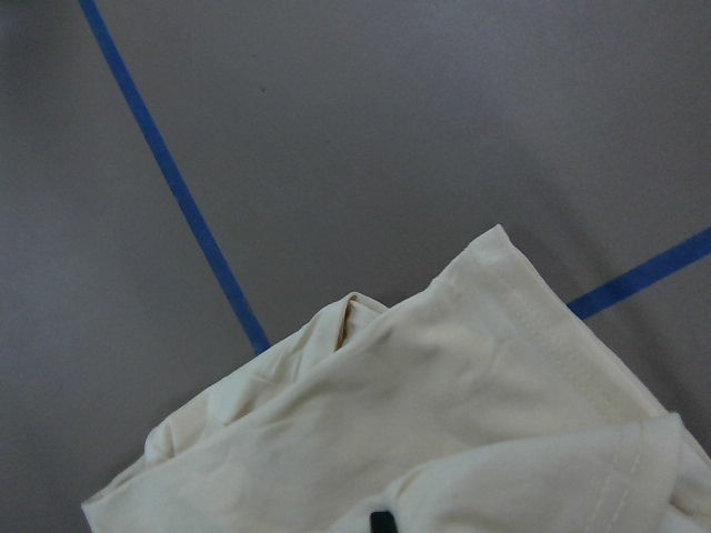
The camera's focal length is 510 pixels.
Prompt: Okay, point (203, 388) versus point (666, 259): which one's closer to the camera? Reply in plain English.
Response: Point (666, 259) is closer.

Prompt: What's the straight distance from point (463, 109) over to point (31, 200) (centimetres)? A rough figure will do. Reply in plain English.
Response: Around 28 centimetres, point to point.

Prompt: How far from the camera would you say point (223, 161) is (centimetres)? A rough figure will do. Reply in plain English.
Response: Maybe 29 centimetres.

